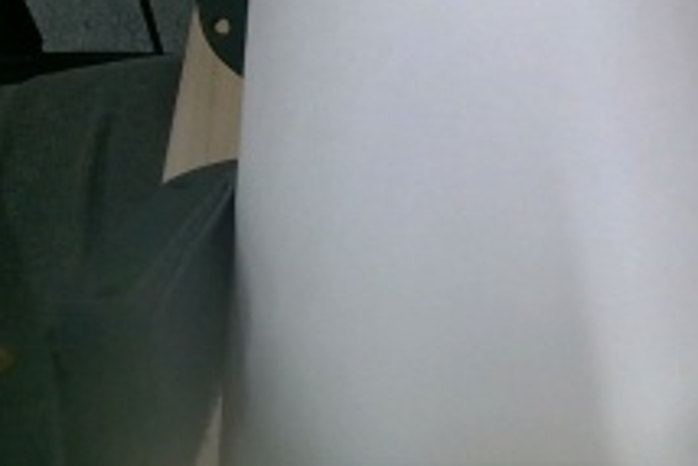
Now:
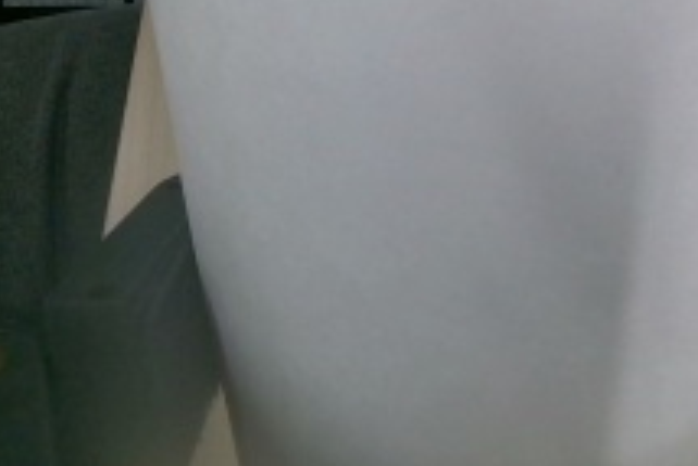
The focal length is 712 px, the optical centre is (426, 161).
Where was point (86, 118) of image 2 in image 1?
[124, 166]
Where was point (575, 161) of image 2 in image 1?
[556, 281]
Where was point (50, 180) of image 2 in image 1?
[90, 224]
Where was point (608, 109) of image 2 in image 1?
[580, 243]
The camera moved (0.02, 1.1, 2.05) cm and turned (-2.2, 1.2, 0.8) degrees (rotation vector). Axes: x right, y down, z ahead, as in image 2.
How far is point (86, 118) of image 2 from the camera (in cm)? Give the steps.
Same point in image 1: (124, 166)
Lens distortion: small
Without the rotation = (124, 166) rotated by (2.2, -1.2, -0.8) degrees = (106, 143)
Shift in y = 143 - 118 = 25 px
Pixels from centre = 143 - 161 = -18 px
Depth = (focal length * move down - pixels from centre * move ahead) / shift = (712 * 1.1 - (-18) * 2.05) / 25 = (783.2 - (-36.9)) / 25 = 820.1 / 25 = 32.8 cm
